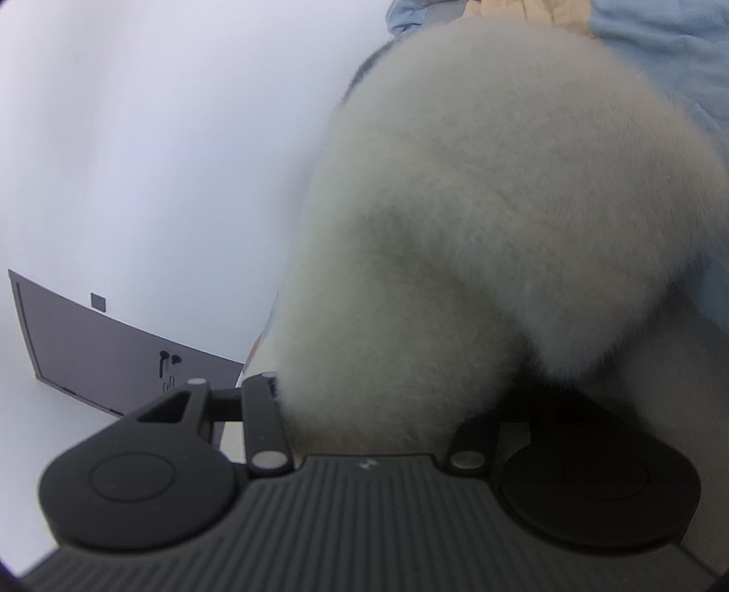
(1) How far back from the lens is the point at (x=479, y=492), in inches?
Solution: 1.9 inches.
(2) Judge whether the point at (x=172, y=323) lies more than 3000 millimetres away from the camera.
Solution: No.
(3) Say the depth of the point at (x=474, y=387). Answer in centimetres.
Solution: 7.3 centimetres.
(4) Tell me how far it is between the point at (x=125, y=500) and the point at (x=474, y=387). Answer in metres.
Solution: 0.076 metres.
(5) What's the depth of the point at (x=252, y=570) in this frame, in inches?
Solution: 1.3 inches.
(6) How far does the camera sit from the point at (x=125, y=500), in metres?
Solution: 0.038 metres.
